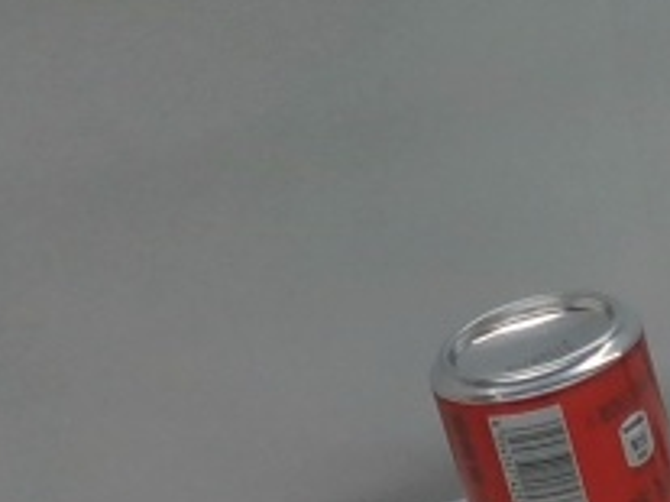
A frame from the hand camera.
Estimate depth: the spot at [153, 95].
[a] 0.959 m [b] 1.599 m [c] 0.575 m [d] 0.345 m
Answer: c
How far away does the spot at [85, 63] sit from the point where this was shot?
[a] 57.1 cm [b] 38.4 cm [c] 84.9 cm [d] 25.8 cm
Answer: a
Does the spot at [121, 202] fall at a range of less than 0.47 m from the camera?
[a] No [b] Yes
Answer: a
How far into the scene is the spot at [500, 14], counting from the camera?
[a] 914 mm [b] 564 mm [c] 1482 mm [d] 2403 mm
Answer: b
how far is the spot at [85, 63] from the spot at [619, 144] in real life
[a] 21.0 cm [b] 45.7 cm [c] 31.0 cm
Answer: a
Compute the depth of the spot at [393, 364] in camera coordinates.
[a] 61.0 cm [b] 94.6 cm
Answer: a
